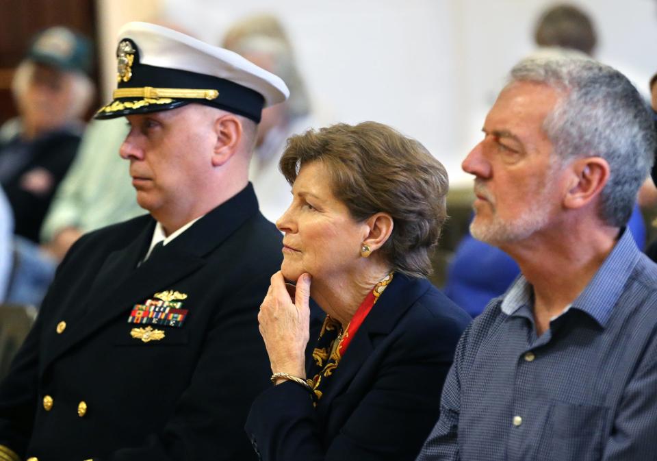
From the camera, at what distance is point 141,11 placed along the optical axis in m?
12.4

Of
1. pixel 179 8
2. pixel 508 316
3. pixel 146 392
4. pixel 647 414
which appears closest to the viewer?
pixel 647 414

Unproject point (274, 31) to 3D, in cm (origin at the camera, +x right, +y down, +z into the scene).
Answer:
(-24, -87, 921)

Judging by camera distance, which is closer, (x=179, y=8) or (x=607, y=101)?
(x=607, y=101)

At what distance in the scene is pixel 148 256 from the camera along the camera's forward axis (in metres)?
4.95

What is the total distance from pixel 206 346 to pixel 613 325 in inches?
52.5

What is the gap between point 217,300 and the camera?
455cm

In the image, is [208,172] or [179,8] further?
[179,8]

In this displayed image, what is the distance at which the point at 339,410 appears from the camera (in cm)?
396

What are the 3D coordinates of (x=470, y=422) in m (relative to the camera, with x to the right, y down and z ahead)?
(0.24, 0.33, 3.59)

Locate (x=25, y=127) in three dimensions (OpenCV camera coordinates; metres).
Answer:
(-1.63, -0.55, 11.28)

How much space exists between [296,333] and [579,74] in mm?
866

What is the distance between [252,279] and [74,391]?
18.6 inches

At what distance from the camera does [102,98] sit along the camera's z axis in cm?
1355

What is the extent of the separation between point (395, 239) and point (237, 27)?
5045 millimetres

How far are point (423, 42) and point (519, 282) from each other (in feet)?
29.4

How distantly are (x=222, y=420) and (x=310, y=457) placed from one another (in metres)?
0.56

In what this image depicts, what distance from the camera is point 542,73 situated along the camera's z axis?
11.7 feet

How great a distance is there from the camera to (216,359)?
4.40 metres

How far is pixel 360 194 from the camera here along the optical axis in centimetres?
405

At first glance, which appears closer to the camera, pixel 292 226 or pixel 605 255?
pixel 605 255

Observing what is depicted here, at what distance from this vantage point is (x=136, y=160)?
485 cm

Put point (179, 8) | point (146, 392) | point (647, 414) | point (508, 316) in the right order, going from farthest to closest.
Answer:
point (179, 8), point (146, 392), point (508, 316), point (647, 414)
